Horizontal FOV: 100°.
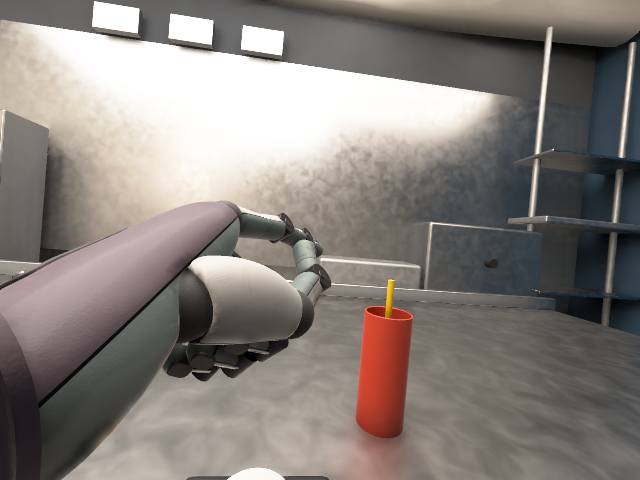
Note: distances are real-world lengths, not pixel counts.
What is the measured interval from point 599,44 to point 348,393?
2.786 metres

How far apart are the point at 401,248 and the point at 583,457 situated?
1.546 meters

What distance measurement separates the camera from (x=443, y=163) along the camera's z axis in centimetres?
184.7

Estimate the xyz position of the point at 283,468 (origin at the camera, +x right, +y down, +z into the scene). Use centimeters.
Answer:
(-3.6, 22.4, 26.5)

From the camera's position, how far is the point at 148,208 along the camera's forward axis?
1.664 m

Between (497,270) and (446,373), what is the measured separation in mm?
1311

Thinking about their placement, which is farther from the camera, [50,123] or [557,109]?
[557,109]

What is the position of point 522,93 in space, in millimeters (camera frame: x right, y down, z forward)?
(1417, -1025, 1895)

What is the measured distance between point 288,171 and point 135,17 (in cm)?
123.4

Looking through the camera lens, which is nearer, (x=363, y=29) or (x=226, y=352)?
(x=226, y=352)

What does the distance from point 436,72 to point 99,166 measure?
2233 millimetres

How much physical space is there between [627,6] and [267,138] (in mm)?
2299

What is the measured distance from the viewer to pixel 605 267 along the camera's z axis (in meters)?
1.819

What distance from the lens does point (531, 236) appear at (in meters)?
1.563

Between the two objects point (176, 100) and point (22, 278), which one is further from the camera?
point (176, 100)

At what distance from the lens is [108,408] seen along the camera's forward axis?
53 mm

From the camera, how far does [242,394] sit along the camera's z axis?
37.9cm

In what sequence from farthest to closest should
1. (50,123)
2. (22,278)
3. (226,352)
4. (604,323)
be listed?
1. (604,323)
2. (50,123)
3. (226,352)
4. (22,278)

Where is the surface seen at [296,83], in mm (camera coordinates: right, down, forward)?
(-151, -1004, 1739)

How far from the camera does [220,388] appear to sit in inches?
15.31

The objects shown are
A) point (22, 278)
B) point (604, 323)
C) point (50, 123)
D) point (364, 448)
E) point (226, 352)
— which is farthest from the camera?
point (604, 323)

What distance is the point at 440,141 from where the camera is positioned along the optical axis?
184.2cm

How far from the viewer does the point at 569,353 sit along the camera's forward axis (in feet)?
2.155
